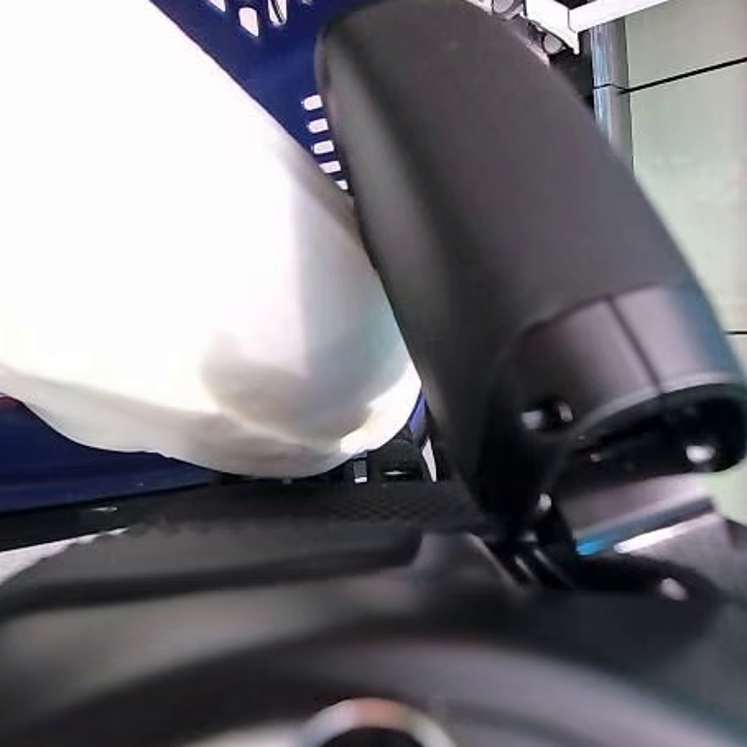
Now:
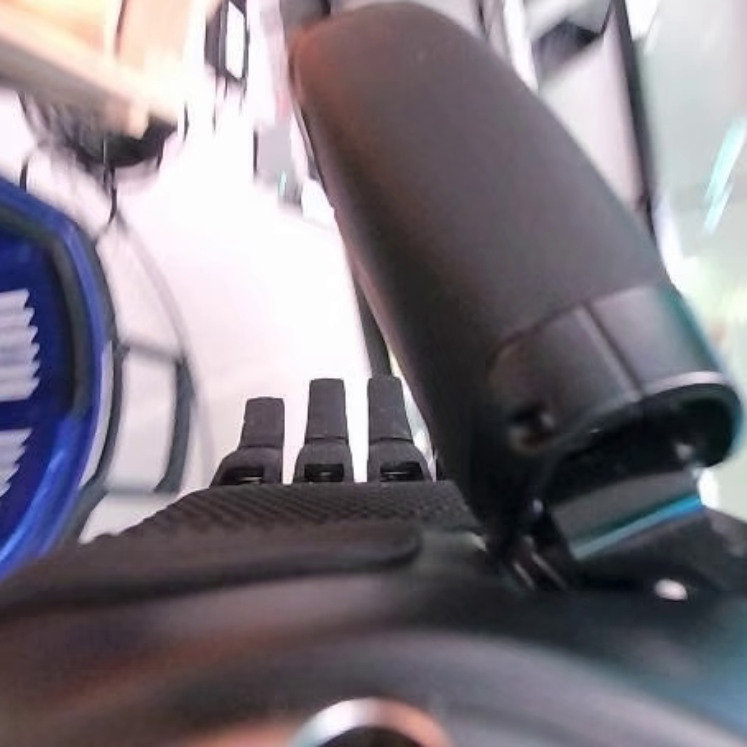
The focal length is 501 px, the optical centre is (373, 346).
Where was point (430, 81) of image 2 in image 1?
moved
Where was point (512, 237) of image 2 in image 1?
moved
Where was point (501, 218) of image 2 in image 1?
moved
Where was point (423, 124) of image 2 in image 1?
moved
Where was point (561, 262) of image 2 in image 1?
moved
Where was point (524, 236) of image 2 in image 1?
moved
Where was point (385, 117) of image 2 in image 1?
moved
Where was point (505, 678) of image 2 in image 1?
on the gripper
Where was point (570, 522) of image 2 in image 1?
on the gripper
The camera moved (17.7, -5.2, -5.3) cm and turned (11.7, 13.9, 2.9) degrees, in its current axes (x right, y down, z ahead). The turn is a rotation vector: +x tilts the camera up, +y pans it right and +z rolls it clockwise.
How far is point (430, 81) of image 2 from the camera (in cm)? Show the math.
In image 1: it moved, so can't triangulate
Depth ≈ 7.4 cm
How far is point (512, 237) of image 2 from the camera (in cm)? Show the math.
In image 1: it moved, so can't triangulate
Depth ≈ 6.1 cm
